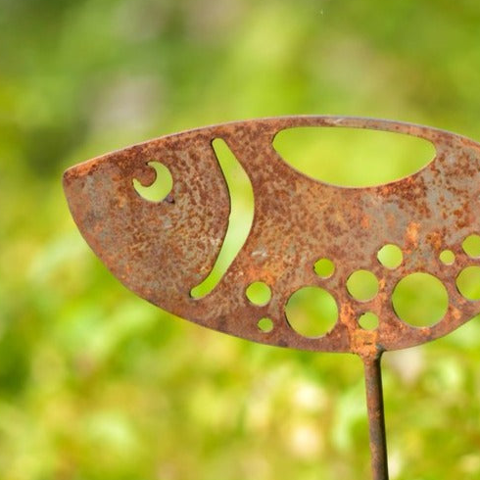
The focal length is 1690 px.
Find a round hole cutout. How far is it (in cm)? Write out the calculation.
Pixel: (420, 300)
Edge pixels: (396, 284), (444, 314)
Size in pixels = √((444 − 396)² + (314 − 284)²) = 57 px
True size ≈ 2.0 cm
Depth = focal length × true size / size in pixels = 1690 × 2.0 / 57 = 59.3 cm
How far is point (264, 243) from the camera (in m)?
0.411
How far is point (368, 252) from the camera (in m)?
0.411
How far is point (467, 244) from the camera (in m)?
0.410
